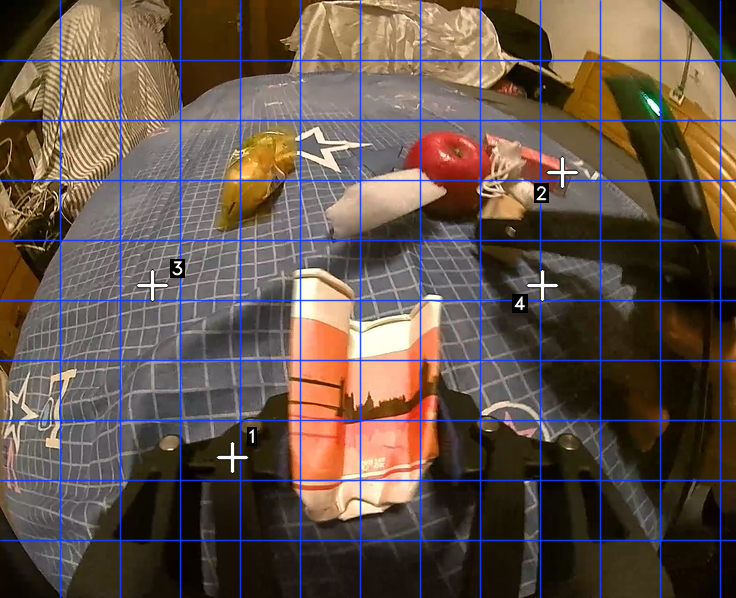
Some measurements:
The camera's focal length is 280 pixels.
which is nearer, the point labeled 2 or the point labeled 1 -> point labeled 1
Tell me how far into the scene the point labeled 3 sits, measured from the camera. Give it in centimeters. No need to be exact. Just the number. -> 14
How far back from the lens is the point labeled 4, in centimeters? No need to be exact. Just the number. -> 16
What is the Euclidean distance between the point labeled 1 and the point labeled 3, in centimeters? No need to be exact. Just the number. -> 14
